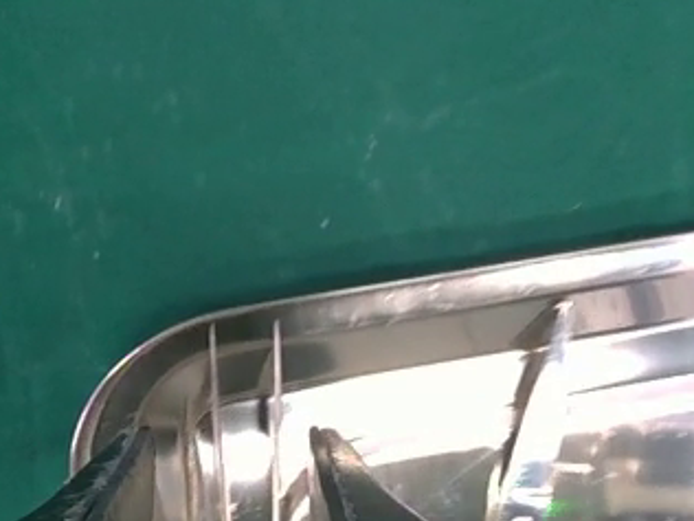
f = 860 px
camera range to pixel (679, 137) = 17.3 centimetres
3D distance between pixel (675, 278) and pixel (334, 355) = 7.1 centimetres
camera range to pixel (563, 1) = 16.4 centimetres
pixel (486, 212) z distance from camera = 17.1 centimetres
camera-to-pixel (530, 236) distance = 17.3 centimetres
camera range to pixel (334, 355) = 17.2 centimetres
